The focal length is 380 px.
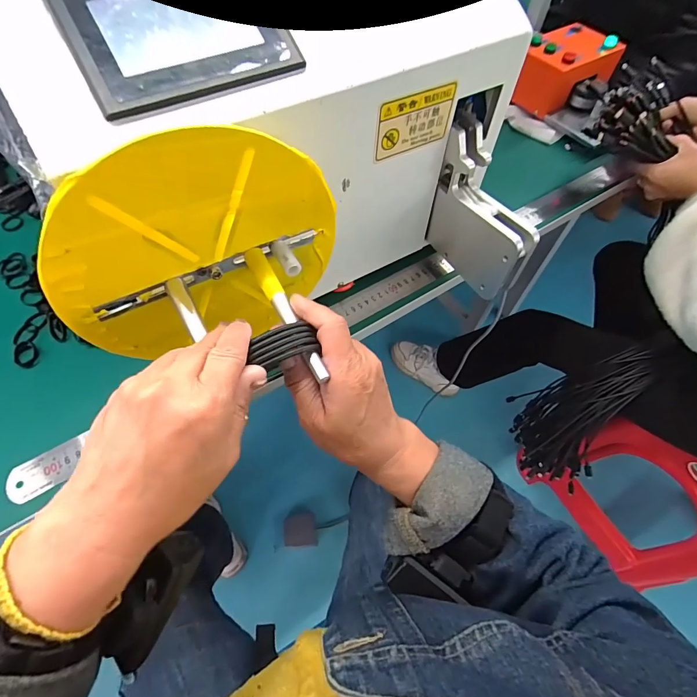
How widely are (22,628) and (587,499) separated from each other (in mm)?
1087

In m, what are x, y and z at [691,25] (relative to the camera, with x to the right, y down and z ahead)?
(0.598, -0.562, 0.669)

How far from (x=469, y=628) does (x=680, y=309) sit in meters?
0.582

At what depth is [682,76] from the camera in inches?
28.27

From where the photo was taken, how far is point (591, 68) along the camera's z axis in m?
0.644

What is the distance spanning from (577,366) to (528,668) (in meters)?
0.685

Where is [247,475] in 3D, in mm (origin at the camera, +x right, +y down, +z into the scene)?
(-281, 356, 1074)

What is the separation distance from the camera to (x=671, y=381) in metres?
0.633

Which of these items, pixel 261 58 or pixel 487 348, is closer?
pixel 261 58

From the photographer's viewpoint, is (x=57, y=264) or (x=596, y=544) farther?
(x=596, y=544)

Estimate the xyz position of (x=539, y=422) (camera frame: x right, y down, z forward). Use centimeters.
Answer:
(38.9, 15.0, 78.1)

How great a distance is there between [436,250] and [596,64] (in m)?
0.491

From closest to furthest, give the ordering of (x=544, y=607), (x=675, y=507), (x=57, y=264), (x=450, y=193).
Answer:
1. (x=57, y=264)
2. (x=544, y=607)
3. (x=450, y=193)
4. (x=675, y=507)

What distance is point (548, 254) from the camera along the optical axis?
113.2 centimetres

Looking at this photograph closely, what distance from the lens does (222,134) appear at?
0.212 m

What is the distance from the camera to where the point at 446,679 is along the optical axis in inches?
7.33

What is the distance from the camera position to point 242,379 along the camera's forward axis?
0.206m

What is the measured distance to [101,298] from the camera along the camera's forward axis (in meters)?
0.249

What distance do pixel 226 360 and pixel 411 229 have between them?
0.334m

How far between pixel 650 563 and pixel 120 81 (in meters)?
1.199

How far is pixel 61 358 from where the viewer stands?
43.7 centimetres

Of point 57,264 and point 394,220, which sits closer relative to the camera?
point 57,264

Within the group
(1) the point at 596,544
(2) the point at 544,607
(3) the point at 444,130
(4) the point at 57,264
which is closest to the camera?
(4) the point at 57,264
